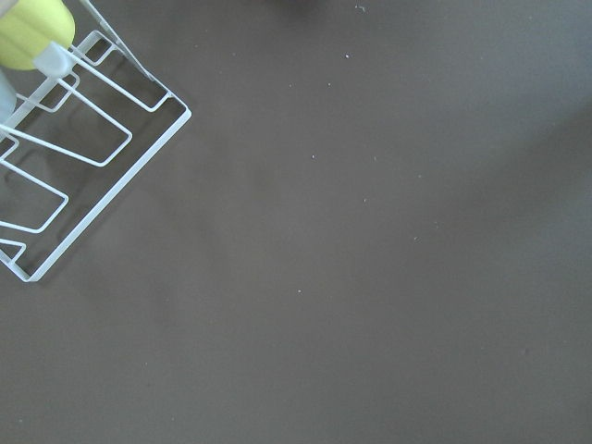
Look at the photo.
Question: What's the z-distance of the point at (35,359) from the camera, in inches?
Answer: About 15.9 in.

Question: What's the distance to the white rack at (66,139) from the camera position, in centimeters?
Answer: About 42.8 cm.

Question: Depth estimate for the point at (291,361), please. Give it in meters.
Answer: About 0.399 m.

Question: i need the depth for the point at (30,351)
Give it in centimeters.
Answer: About 40.4 cm.

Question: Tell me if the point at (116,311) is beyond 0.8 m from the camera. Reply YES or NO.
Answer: NO.

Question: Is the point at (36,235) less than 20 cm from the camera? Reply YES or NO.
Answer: NO.

